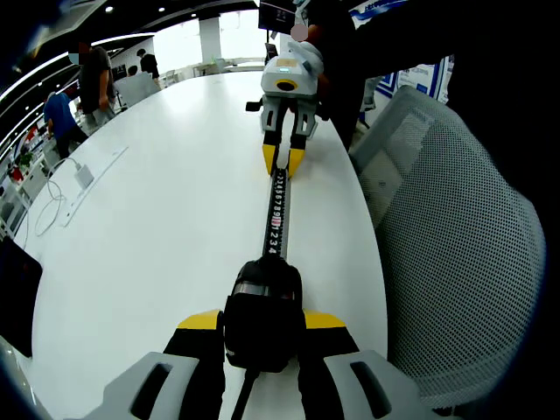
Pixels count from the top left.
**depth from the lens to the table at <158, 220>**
Roughly 9.1 in

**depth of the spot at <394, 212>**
Roughly 9.3 in

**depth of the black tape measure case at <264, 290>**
Roughly 3.8 in

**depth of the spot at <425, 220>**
Roughly 6.8 in

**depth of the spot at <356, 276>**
Roughly 7.4 in

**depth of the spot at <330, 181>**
Roughly 11.3 in

